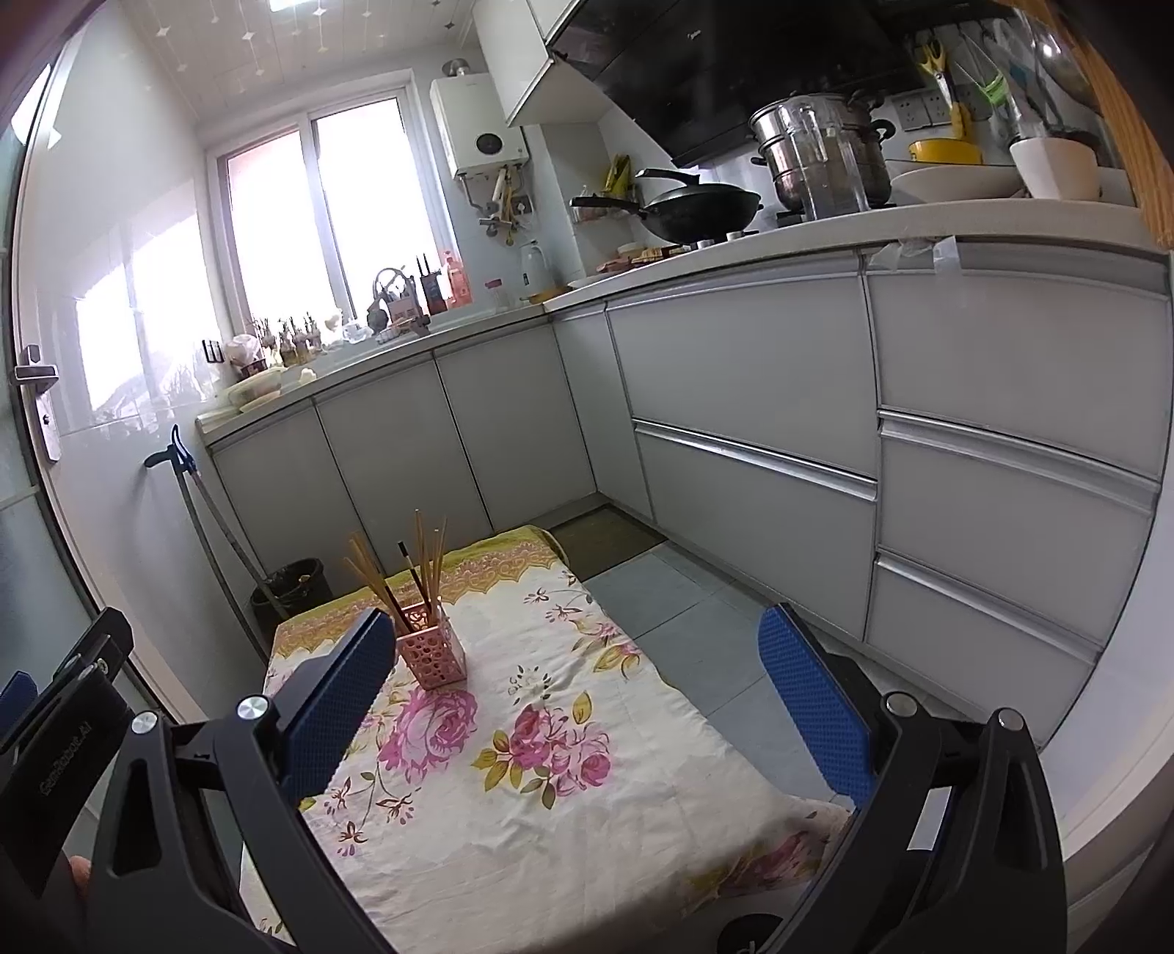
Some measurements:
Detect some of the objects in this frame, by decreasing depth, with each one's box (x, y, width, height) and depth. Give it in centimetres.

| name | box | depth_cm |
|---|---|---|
| brown floor mat | [550, 506, 115, 74] | 148.9 |
| white water heater | [430, 59, 99, 119] | 146.4 |
| black trash bin | [250, 558, 84, 91] | 101.8 |
| black frying pan | [570, 169, 191, 75] | 91.5 |
| pink pen holder | [397, 603, 70, 87] | 55.5 |
| floral tablecloth | [266, 528, 581, 426] | 37.0 |

